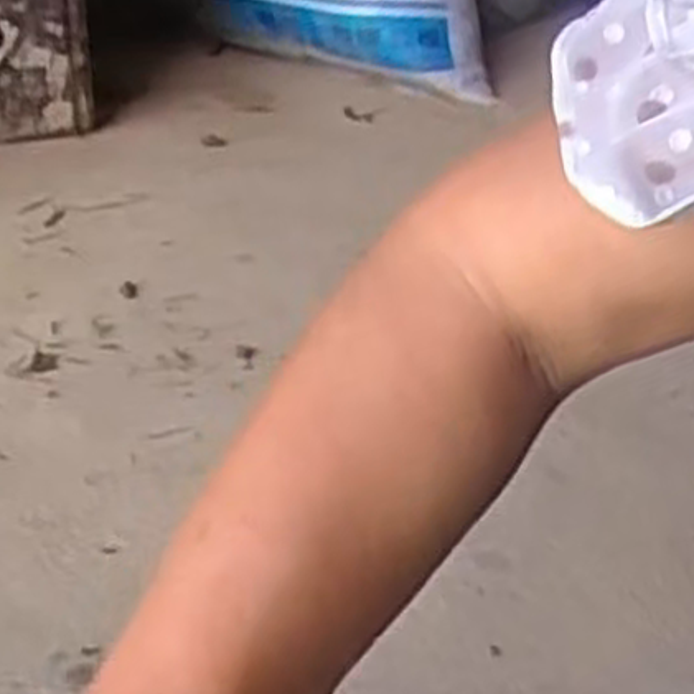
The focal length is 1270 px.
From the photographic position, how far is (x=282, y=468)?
313 mm

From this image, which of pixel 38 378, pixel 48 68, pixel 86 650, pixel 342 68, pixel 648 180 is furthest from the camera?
pixel 342 68

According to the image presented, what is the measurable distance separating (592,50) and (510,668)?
0.48 m

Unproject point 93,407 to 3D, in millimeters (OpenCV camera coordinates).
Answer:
(-182, 44, 918)

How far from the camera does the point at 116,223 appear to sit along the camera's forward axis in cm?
123.1

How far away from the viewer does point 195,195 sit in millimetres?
1296

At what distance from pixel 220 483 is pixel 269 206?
0.99m

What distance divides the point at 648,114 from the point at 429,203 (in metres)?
0.10

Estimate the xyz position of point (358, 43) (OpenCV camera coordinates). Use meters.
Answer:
(0.015, -0.390, 1.634)

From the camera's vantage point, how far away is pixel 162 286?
1.09 m

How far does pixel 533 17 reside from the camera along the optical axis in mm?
1988

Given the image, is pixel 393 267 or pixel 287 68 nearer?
pixel 393 267

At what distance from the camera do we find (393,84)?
1648 mm

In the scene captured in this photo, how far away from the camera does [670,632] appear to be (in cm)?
72.0

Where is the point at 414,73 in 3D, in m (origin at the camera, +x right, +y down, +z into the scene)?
(0.087, -0.353, 1.638)

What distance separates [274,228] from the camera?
4.031 feet

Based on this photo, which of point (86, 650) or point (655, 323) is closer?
point (655, 323)

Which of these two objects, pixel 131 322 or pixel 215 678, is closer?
pixel 215 678

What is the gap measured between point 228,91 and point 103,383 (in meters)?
0.79

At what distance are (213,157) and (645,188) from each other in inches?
46.06

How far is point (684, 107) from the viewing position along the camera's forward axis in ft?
0.86

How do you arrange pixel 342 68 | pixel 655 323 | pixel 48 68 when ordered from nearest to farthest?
pixel 655 323 → pixel 48 68 → pixel 342 68

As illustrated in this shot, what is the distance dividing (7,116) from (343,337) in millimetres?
1132
